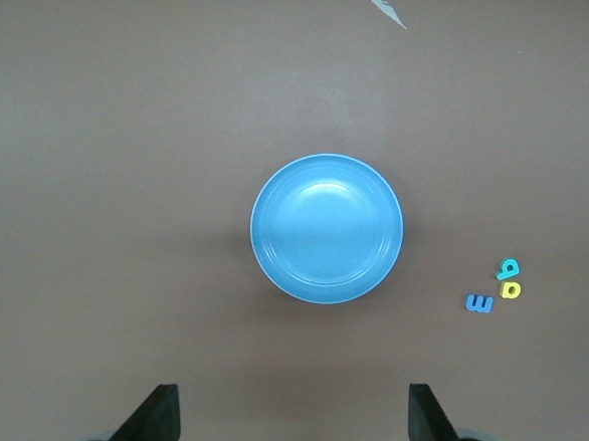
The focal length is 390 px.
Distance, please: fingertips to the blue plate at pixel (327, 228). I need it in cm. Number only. 36.8
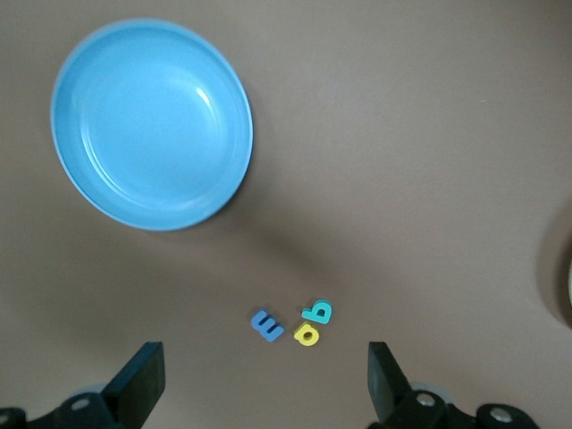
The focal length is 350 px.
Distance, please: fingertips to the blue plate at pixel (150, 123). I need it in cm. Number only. 27.9
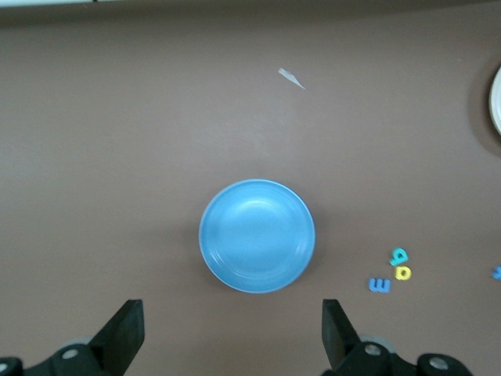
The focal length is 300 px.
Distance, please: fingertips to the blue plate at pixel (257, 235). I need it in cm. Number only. 37.4
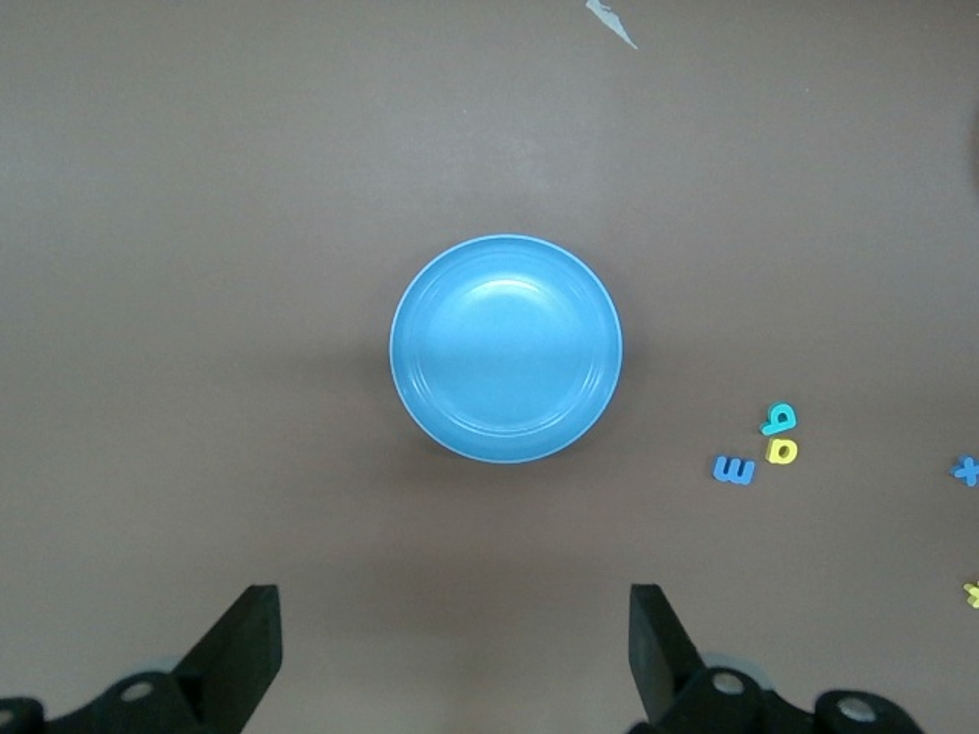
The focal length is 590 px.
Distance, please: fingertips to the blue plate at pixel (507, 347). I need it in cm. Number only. 36.8
